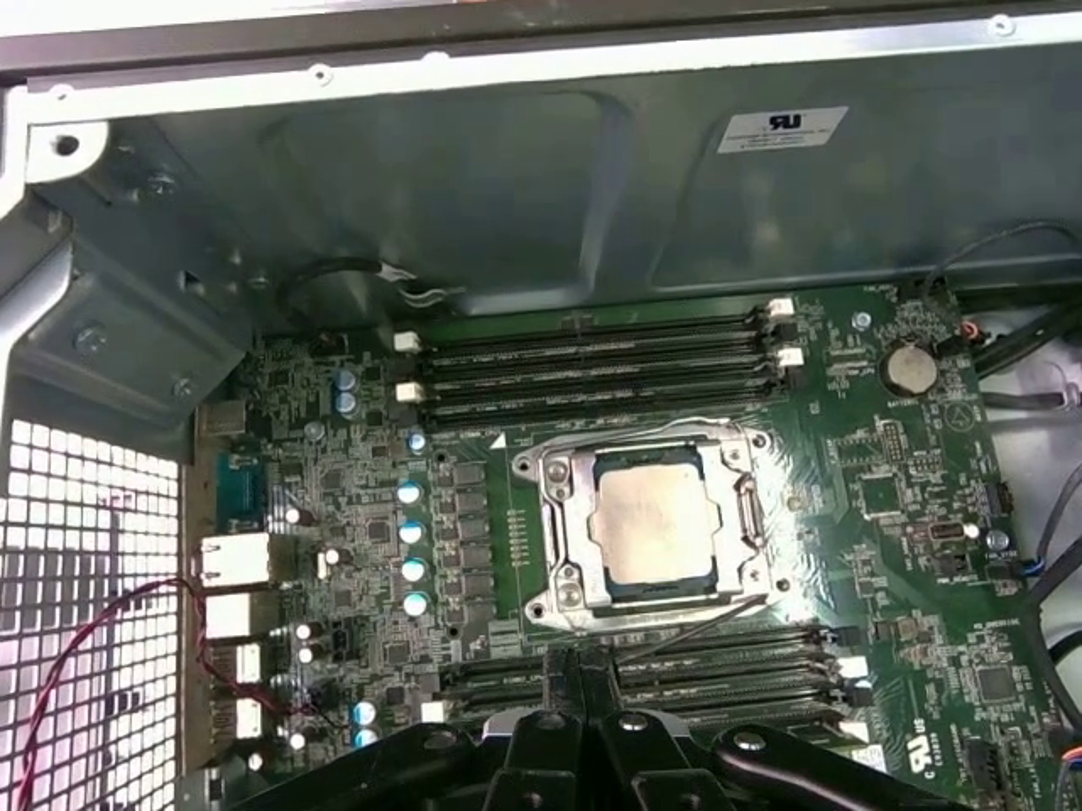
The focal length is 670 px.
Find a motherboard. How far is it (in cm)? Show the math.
Location: (460, 497)
Endpoints: (205, 545), (1015, 545)
Apparent size = 1015 - 205 = 810 px
True size ~ 30.3 cm
Depth = focal length * true size / apparent size = 670 * 30.3 / 810 = 25.1 cm
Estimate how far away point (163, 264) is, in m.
0.174
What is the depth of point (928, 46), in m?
0.135
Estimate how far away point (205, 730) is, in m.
0.224
